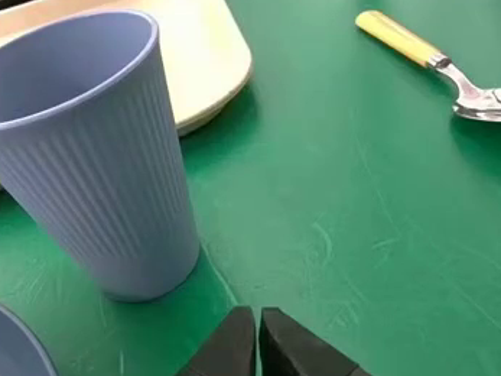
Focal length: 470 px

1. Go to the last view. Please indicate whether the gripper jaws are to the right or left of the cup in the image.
Right.
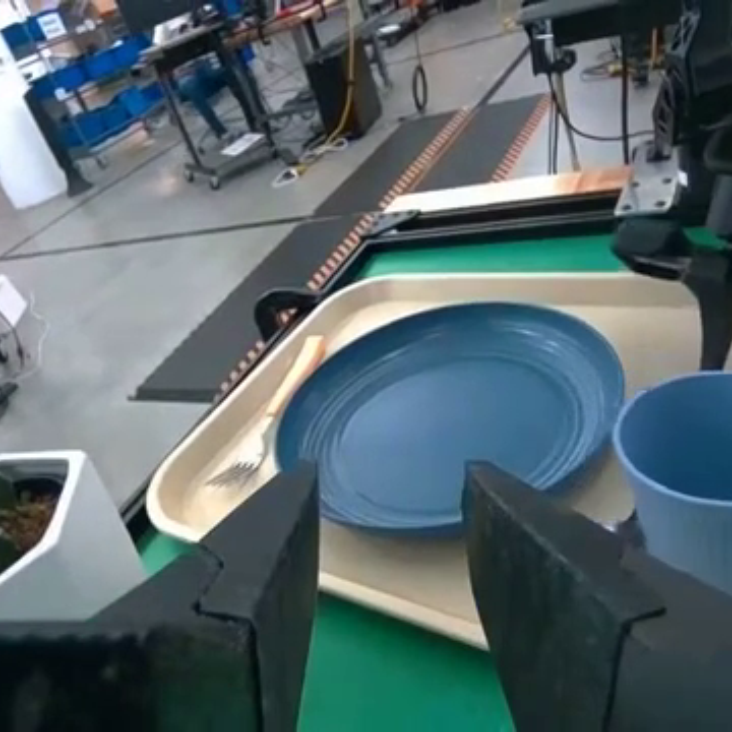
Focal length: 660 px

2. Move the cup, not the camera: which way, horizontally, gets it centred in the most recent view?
Left.
